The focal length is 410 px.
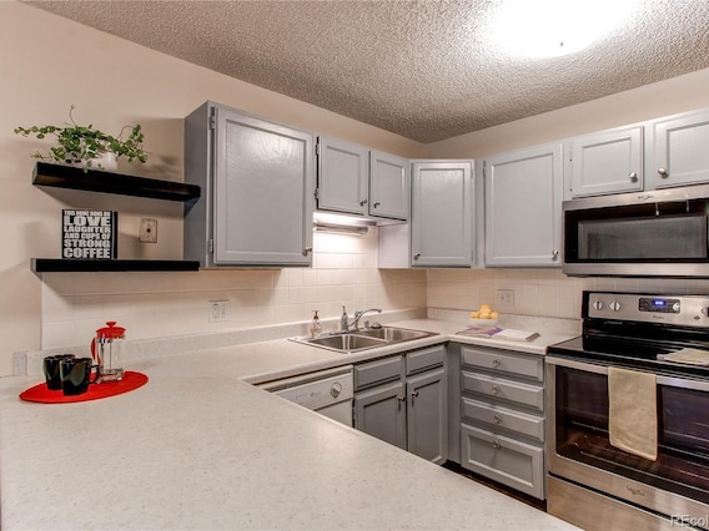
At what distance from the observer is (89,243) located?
1.68 metres

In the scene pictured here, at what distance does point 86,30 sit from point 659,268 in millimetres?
2961

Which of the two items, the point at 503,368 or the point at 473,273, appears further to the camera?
the point at 473,273

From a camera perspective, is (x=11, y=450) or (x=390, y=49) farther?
(x=390, y=49)

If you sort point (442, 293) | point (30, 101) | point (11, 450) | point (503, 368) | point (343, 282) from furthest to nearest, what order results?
point (442, 293)
point (343, 282)
point (503, 368)
point (30, 101)
point (11, 450)

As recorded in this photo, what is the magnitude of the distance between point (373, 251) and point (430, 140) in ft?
3.71

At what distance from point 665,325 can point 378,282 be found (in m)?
1.78

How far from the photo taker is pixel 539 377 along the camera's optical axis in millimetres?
2270

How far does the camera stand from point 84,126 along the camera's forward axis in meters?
1.86

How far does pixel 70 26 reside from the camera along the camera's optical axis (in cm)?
183

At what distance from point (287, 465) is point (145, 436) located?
0.44m

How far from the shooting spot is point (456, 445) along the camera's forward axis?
264 centimetres

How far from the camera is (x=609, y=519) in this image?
1940mm

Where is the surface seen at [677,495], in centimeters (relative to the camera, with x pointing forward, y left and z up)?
(175, -136, -97)

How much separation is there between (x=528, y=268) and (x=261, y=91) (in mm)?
2013

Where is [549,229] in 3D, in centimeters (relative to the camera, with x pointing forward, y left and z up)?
(253, -120, 22)

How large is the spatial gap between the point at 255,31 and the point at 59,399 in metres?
1.70

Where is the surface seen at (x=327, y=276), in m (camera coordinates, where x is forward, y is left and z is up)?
(2.84, 0.18, -0.07)

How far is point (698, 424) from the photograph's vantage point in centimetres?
174

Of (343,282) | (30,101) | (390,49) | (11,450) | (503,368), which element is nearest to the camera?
(11,450)

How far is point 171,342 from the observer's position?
2.08 meters

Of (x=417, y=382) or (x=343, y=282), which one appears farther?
(x=343, y=282)

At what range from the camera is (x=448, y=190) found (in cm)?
292
